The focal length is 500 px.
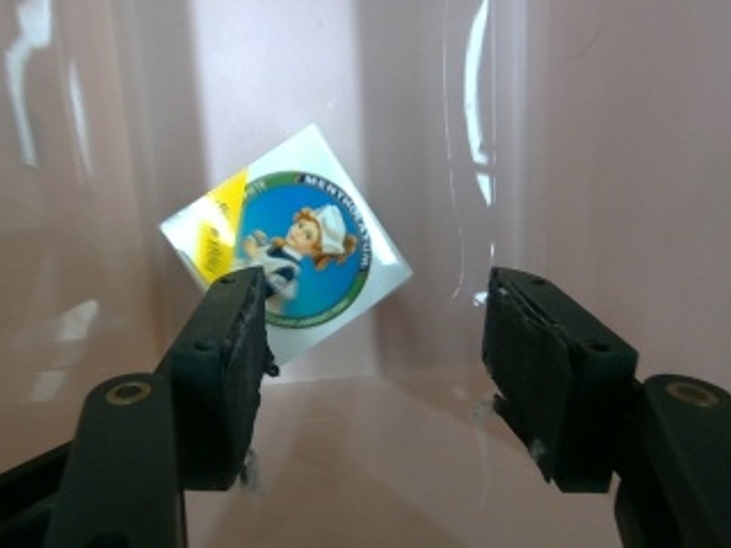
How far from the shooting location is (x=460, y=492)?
215 millimetres

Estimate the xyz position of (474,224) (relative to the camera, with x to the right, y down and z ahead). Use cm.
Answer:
(4.1, -1.9, 19.4)

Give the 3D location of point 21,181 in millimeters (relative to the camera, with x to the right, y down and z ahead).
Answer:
(-122, -33, 168)

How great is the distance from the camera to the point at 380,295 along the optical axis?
0.188 meters

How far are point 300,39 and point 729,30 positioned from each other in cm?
16.1

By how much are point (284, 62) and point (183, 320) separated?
0.333 ft

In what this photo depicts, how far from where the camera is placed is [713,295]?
0.701ft

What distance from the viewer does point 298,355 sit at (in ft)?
0.611

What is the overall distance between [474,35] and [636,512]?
6.43 inches

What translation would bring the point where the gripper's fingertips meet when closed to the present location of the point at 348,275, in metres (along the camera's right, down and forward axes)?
(-0.008, -0.006, 0.071)

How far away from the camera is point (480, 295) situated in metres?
0.199

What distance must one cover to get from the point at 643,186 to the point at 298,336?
0.146m

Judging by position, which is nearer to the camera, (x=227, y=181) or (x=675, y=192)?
(x=227, y=181)

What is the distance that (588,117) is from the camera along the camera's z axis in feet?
0.630

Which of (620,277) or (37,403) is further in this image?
(620,277)

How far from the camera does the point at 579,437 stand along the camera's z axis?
74 millimetres

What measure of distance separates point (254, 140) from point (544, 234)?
116mm

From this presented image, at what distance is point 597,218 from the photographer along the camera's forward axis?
0.200 m

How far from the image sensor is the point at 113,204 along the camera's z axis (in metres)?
0.174

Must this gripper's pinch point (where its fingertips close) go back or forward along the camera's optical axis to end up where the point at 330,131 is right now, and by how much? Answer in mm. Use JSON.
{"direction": "forward", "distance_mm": 67}

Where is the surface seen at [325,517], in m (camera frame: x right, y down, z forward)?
(-0.017, 0.103, 0.208)

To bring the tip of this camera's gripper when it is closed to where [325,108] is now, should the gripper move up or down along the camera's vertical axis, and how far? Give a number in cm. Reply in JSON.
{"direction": "up", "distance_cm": 6.6}

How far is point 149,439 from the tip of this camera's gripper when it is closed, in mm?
64

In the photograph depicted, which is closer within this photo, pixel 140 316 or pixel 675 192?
pixel 140 316

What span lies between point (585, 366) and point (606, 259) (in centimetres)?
14.9
